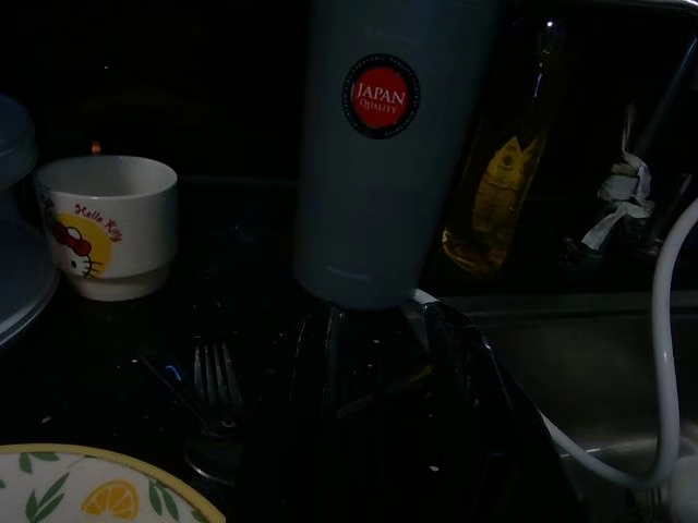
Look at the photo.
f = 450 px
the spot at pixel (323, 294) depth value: 335 millimetres
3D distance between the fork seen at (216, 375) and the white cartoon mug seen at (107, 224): 110 millimetres
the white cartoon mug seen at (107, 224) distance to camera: 263 millimetres
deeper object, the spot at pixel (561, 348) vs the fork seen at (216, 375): the spot at pixel (561, 348)
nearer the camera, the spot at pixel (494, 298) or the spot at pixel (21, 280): the spot at pixel (21, 280)
